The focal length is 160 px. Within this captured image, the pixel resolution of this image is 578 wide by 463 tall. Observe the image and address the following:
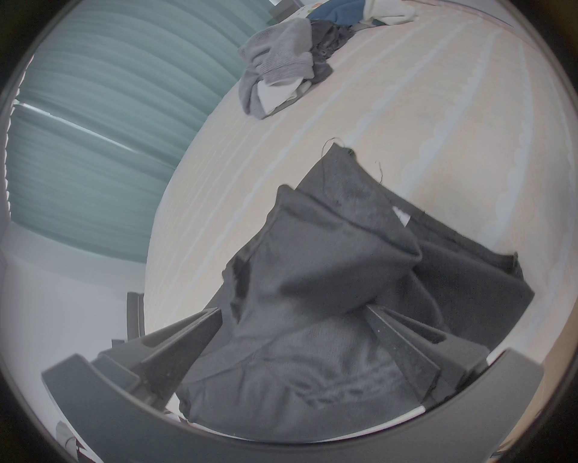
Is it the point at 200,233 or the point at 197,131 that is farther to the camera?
the point at 197,131

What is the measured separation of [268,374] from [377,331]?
0.114 m

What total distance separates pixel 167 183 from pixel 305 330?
1.806 metres

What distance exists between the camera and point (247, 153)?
270mm

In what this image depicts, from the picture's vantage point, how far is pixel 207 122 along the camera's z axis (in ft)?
2.576

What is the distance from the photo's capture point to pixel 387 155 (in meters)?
0.117

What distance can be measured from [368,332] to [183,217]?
1.690ft

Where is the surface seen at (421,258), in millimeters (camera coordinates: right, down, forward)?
(84, 17, 79)

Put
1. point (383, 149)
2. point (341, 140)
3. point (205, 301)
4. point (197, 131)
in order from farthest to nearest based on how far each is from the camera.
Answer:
point (197, 131) → point (205, 301) → point (341, 140) → point (383, 149)

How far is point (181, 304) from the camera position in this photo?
0.298m

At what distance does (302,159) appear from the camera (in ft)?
0.581

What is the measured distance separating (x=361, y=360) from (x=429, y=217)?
0.110 m

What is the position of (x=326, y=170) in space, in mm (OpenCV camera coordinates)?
(34, -55, 133)

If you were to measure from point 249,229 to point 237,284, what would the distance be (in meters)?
0.073

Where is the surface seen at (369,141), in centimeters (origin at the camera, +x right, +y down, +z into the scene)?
(7.9, -8.9, 13.1)

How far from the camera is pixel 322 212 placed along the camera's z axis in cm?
12.4

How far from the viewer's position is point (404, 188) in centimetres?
10.4

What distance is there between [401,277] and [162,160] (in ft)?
5.756

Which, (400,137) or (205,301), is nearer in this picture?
(400,137)

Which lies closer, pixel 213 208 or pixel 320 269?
pixel 320 269

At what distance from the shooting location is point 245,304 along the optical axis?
151 millimetres

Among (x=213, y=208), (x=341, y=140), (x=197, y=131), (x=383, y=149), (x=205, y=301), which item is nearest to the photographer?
(x=383, y=149)

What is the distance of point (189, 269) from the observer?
301mm
